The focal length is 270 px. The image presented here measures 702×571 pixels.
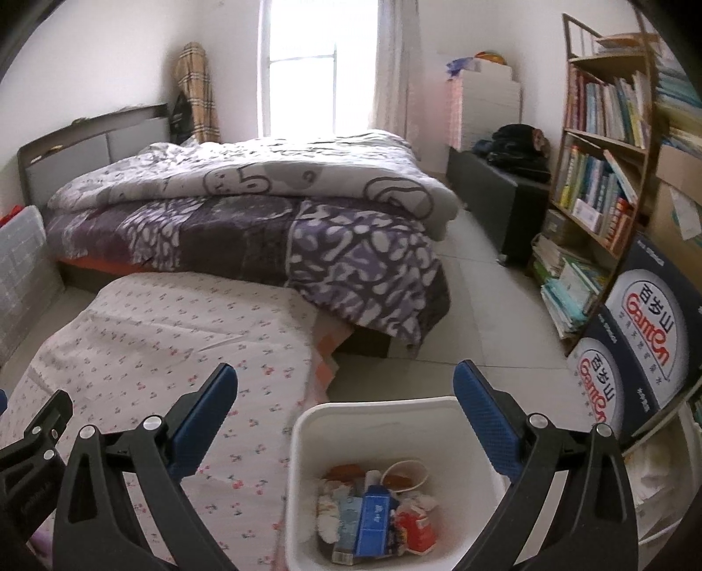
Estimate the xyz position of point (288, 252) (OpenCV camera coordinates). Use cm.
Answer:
(-10.2, -7.0, 48.0)

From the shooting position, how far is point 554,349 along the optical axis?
673mm

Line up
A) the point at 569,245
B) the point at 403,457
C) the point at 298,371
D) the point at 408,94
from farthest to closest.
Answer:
1. the point at 408,94
2. the point at 569,245
3. the point at 403,457
4. the point at 298,371

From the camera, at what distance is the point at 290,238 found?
1.559 ft

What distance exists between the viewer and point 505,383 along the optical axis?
59.8 cm

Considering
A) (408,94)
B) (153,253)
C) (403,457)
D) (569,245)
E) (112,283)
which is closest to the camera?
(403,457)

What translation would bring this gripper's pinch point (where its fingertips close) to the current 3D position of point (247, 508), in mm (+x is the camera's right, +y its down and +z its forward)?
(-95, 172, 56)

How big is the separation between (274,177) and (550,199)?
1.00m

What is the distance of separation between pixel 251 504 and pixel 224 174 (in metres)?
0.68

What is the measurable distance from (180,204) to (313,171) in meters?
0.38

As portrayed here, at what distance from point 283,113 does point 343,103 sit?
0.59 m

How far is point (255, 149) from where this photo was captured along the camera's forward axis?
120.6 cm

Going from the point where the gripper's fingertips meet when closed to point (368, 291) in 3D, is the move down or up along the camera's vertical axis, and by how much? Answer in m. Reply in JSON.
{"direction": "up", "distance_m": 0.037}

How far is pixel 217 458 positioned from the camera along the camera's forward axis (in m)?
0.23

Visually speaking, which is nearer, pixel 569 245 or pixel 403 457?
pixel 403 457

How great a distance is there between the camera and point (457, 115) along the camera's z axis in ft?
4.98

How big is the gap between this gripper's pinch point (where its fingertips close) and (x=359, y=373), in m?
0.54

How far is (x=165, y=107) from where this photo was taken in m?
1.57

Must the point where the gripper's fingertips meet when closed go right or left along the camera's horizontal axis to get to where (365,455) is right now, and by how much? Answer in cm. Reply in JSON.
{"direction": "right", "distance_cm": 3.0}

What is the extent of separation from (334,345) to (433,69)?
2.34 m

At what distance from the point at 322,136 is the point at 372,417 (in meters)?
1.61

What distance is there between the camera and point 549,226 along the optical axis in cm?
80.6

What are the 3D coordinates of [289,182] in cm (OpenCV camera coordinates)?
(-12.5, -24.4, 56.5)

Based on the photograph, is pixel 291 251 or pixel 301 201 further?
pixel 301 201

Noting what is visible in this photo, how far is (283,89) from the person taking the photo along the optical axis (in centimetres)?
199.7

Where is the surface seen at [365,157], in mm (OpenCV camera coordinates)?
(71, -482, 890)
